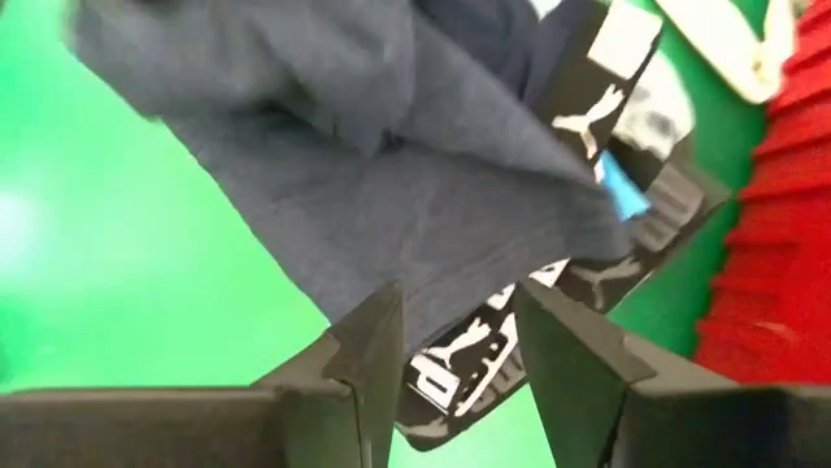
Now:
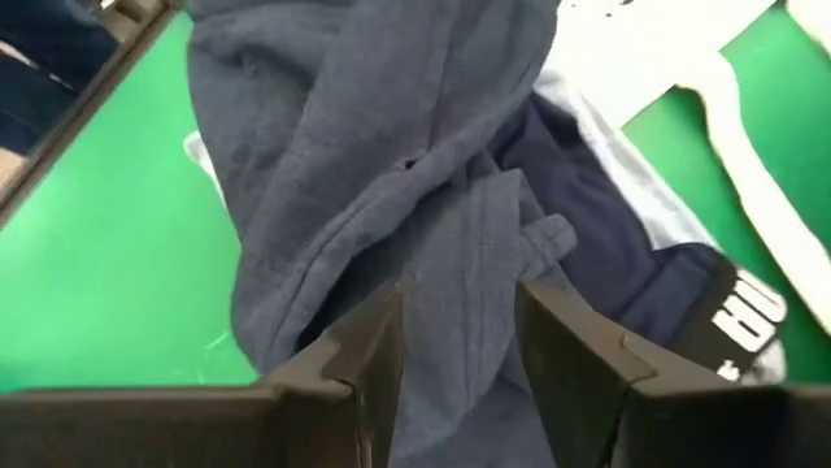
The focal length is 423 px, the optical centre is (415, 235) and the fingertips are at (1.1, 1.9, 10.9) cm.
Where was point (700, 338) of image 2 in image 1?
[578, 74]
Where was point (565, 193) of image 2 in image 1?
out of view
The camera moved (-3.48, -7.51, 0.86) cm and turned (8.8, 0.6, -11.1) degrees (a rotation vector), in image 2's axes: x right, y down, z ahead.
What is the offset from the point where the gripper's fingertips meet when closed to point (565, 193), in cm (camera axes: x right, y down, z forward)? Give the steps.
In image 1: out of view, so can't triangulate
Depth by eye ≈ 20.4 cm
Right of the camera = (x − centre x) × depth / focal length = (565 − 415) × 20.4 / 423 = 7.2 cm
Down from the camera = (y − centre y) × depth / focal length = (193 − 235) × 20.4 / 423 = -2.0 cm
Offset = (right, down, depth) − fingertips = (7.2, -2.0, 20.4) − (1.1, 1.9, 10.9) = (6.1, -3.9, 9.5) cm
Would closing now pinch that exact spot? no
